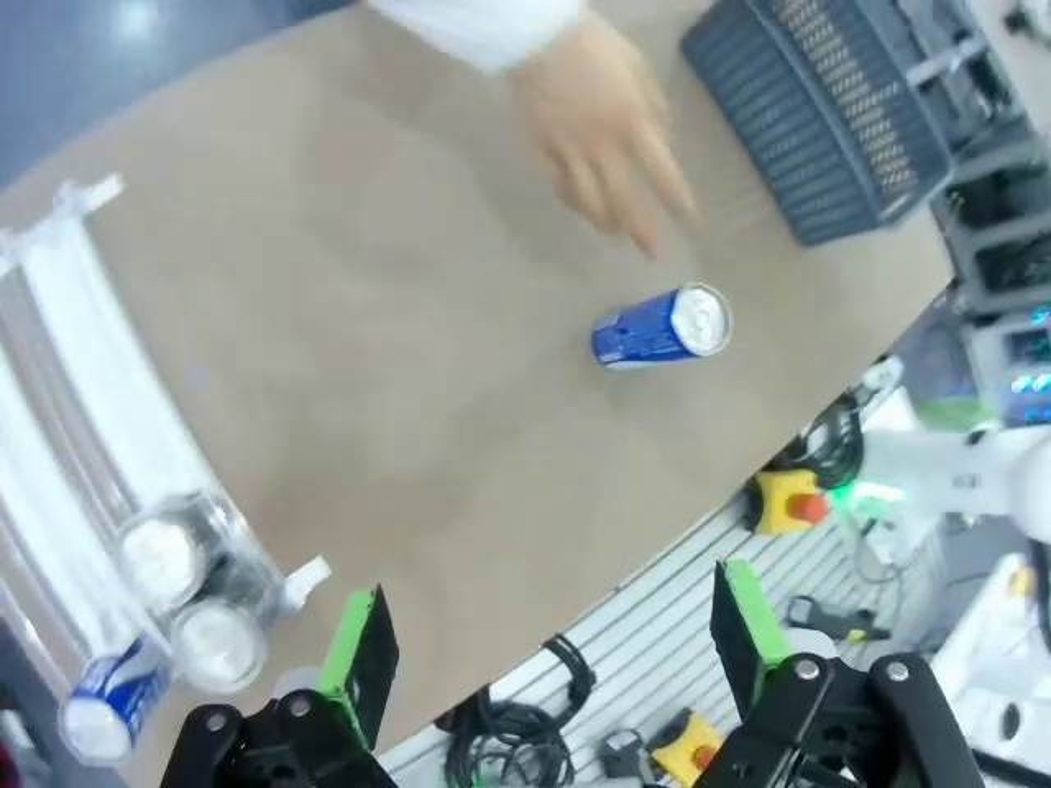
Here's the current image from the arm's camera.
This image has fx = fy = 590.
Query: Can I get the width of the blue can located at (x=683, y=324)? Report lengths in cm. Number only.
Result: 4.8
